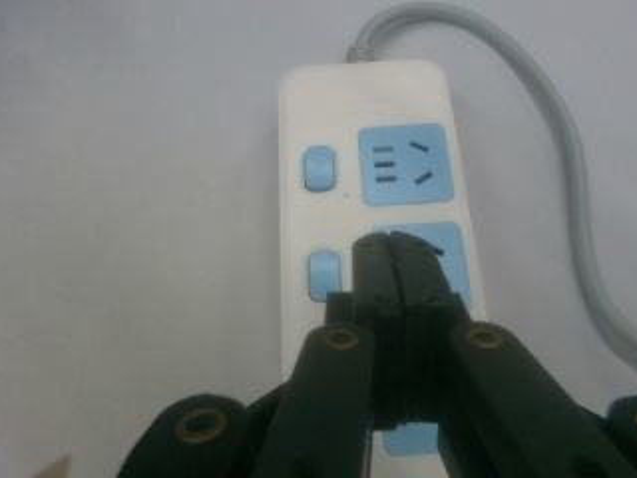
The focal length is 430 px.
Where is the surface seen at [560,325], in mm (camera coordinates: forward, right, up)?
(168, 98, -35)

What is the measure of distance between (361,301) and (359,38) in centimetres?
16.4

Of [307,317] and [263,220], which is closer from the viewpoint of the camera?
[307,317]

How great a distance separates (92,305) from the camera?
0.611 ft

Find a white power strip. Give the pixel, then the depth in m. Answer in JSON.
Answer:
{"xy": [367, 98], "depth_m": 0.176}

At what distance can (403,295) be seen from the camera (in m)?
0.082

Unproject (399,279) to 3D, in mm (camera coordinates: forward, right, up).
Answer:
(89, 17, -8)

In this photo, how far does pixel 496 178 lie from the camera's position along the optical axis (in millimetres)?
191

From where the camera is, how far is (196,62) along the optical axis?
0.225 m

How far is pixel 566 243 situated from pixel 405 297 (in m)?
0.133

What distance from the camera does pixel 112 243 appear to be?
195mm

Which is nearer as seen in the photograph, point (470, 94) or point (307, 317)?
point (307, 317)

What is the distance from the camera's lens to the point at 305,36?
0.740 feet

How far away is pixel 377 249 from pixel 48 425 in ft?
0.492

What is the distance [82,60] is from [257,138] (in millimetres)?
104

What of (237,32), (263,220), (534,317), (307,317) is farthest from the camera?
(237,32)

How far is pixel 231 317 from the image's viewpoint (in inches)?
7.08

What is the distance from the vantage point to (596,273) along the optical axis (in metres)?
0.168
